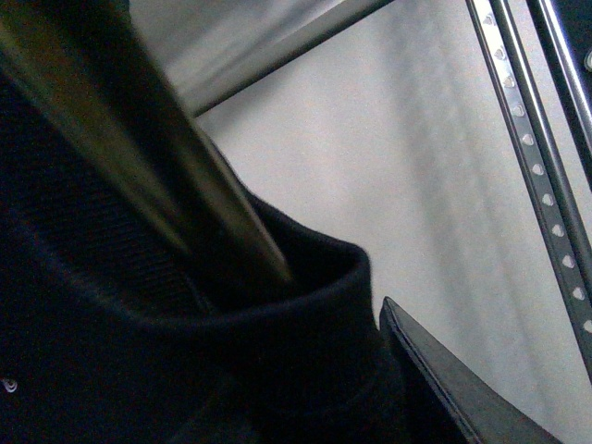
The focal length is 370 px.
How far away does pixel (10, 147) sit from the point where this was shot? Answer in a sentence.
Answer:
The estimated depth of pixel (10, 147) from the camera is 85 mm.
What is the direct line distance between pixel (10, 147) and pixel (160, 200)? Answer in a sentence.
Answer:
Taking depth into account, pixel (10, 147) and pixel (160, 200) are 45 mm apart.
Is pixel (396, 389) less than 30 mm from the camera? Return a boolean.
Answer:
false
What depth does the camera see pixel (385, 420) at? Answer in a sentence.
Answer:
In this image, the depth of pixel (385, 420) is roughly 69 mm.
